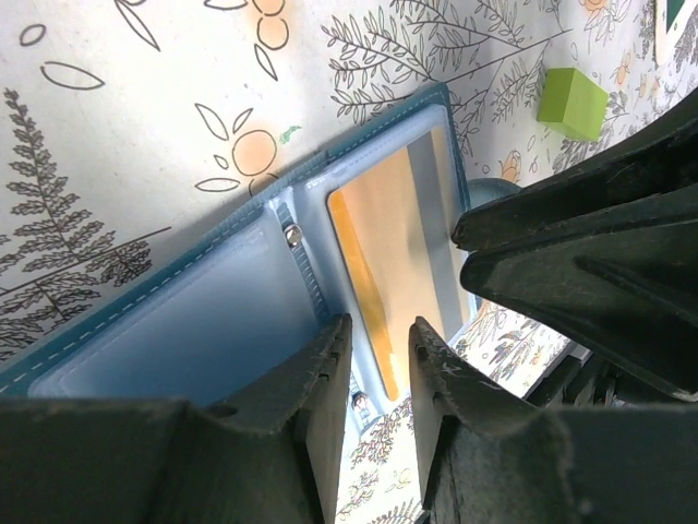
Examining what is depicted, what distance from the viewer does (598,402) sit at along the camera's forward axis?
0.373 meters

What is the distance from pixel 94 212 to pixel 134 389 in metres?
0.041

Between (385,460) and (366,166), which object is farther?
(385,460)

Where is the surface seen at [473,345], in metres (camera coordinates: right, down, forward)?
(0.062, 0.041, 0.226)

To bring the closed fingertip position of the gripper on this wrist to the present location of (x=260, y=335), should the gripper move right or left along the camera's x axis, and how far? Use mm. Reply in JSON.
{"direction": "left", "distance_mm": 33}

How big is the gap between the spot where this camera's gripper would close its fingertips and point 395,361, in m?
0.026

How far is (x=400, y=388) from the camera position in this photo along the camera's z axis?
0.573 feet

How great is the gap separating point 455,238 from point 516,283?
3.4 cm

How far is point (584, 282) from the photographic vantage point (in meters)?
0.138

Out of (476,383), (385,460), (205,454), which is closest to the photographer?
(205,454)

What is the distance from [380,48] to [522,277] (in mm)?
81

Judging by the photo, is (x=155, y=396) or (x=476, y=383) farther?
(x=155, y=396)

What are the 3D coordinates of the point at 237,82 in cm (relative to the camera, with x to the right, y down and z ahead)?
(-2.6, -4.2, 11.2)

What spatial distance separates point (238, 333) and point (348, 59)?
0.081m

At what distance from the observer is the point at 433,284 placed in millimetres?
174

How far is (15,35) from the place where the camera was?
84 mm

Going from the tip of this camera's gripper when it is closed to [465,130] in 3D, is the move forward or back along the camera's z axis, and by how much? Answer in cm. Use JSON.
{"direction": "forward", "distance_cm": 3.0}

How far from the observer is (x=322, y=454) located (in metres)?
0.082

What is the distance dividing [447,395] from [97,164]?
0.082m

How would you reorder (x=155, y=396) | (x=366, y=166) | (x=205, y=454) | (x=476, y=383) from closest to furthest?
(x=205, y=454)
(x=476, y=383)
(x=155, y=396)
(x=366, y=166)

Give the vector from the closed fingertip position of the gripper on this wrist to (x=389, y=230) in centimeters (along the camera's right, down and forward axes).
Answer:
(0.4, -3.0, 0.2)

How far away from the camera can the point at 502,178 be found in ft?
0.672

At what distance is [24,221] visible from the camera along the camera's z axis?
0.300 feet

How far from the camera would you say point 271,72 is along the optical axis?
0.386ft

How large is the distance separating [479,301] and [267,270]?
10.9 cm

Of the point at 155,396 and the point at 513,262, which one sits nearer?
the point at 155,396

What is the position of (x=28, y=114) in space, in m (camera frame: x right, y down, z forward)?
(-0.057, -0.026, 0.088)
